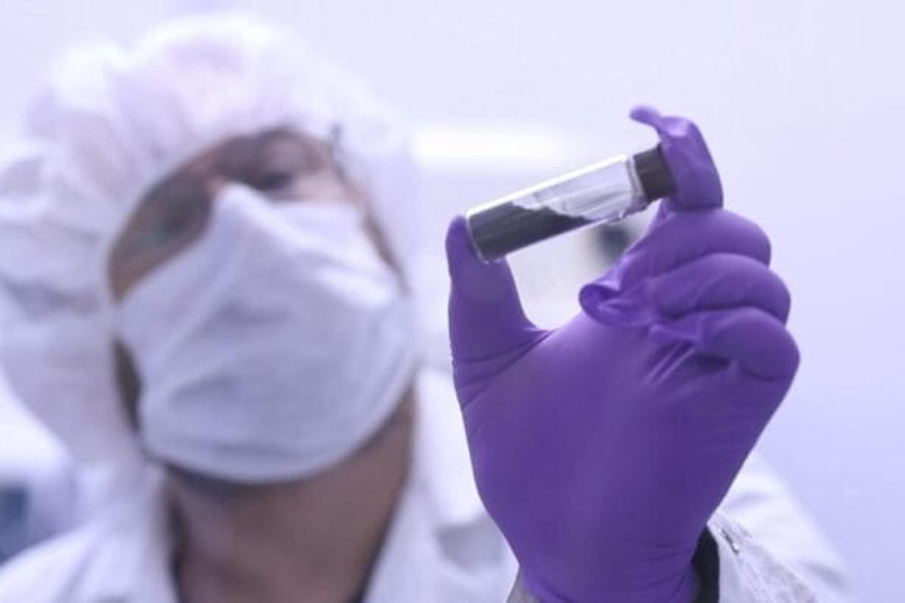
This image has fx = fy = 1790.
Could you estimate how far the black cap is from the camera? (Unit: meters)
0.548m
Can you tell me whether the white face mask at pixel (270, 341) or the dark sample inside vial is closer to the camera?
the dark sample inside vial
distance camera the spot at pixel (265, 294)
(Unit: meters)
1.000m
